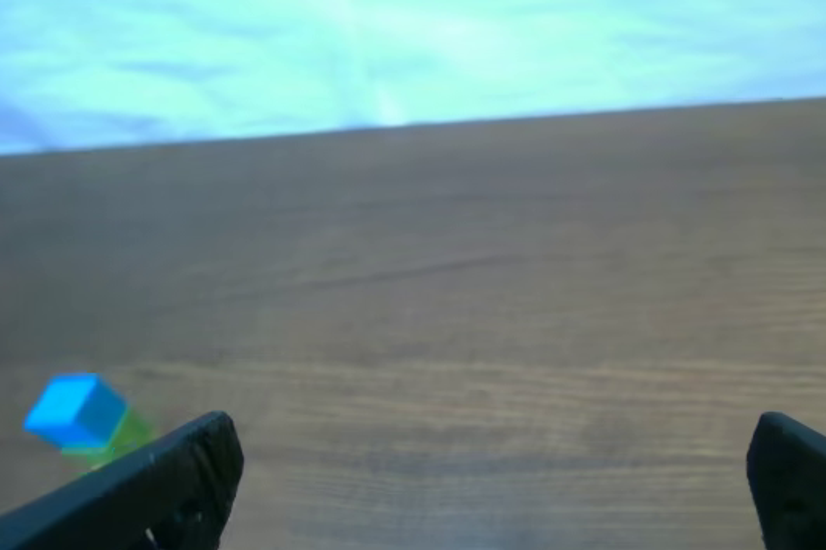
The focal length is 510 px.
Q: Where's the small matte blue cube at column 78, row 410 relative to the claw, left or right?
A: Left.
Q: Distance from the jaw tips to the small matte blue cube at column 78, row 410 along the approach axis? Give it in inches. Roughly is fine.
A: ~5 in.
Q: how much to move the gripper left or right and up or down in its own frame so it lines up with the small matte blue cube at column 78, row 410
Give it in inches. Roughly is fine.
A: Left 8 in, down 4 in.
